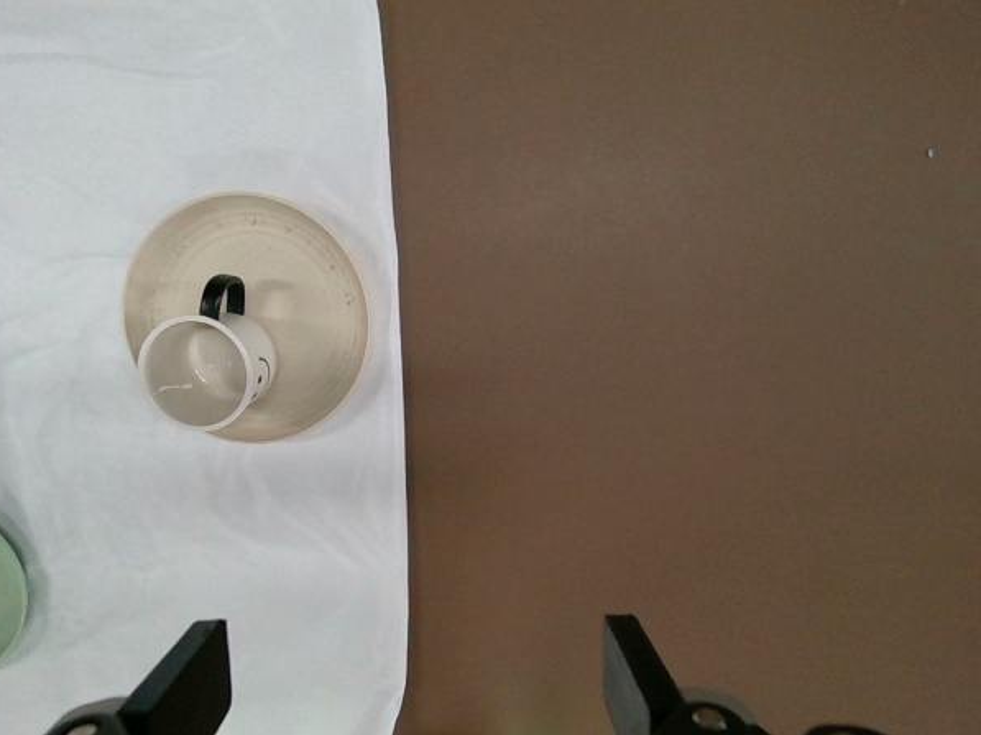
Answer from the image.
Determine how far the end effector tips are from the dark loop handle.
That's about 437 millimetres.
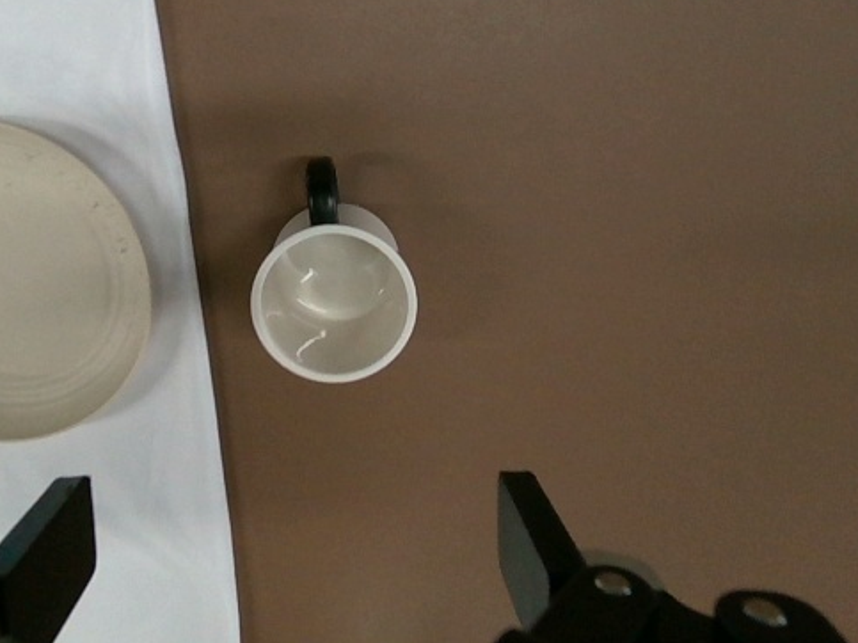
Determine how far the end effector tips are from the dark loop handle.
That's about 253 millimetres.
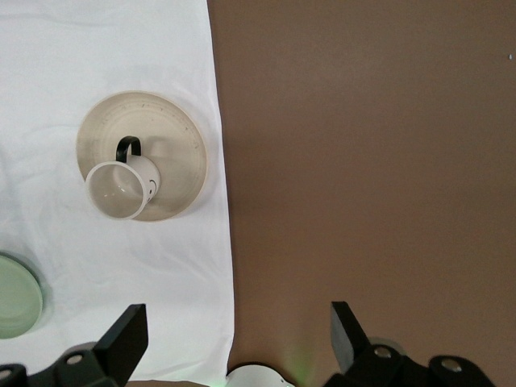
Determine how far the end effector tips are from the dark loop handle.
That's about 406 millimetres.
